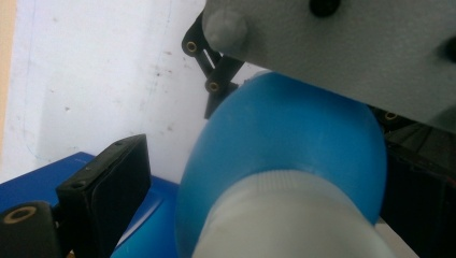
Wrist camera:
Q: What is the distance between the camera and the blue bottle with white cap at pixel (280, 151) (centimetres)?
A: I'd say 7.9 cm.
